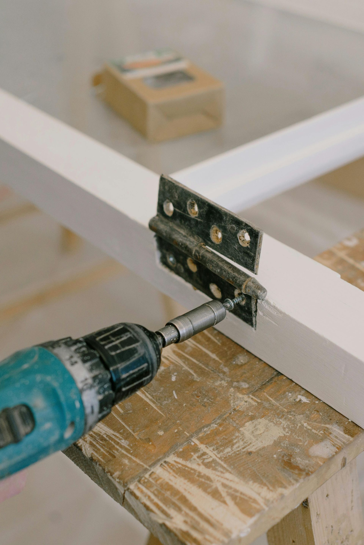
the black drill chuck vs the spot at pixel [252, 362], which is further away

The spot at pixel [252, 362].

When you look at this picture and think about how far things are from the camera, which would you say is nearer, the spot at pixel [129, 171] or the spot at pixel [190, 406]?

The spot at pixel [190, 406].

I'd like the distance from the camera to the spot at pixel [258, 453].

50.4cm.

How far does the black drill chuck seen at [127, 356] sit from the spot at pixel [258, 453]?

11.2cm.

